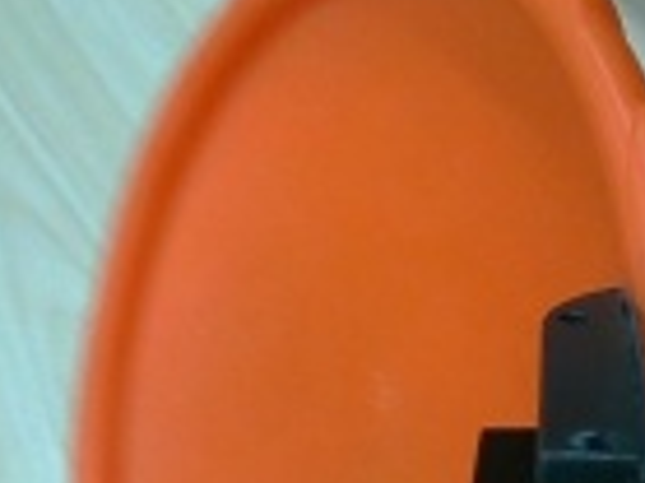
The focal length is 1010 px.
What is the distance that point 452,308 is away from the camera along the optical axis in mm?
166

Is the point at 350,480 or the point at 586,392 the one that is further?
the point at 350,480

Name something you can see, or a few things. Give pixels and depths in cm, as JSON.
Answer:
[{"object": "plate", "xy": [354, 318], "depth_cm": 18.1}]

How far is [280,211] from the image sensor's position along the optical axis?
0.199m

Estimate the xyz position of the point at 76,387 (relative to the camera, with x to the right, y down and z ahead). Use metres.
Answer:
(-0.047, 0.030, 0.217)

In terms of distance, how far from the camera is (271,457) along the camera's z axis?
0.607 feet

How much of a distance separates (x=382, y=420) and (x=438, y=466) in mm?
15

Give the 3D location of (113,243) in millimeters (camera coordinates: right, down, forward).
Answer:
(-41, 1, 223)

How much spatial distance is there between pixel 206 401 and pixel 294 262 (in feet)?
0.104

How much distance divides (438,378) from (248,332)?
1.81 inches

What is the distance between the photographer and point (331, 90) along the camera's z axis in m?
0.195

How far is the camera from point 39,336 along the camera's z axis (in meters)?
0.246

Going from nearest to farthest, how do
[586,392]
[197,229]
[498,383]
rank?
1. [586,392]
2. [498,383]
3. [197,229]

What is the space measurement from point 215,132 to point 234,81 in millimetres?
11

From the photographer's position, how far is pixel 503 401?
15.3 centimetres

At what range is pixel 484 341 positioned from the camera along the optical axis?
16.0 centimetres

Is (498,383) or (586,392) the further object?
(498,383)

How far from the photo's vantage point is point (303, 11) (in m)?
0.200
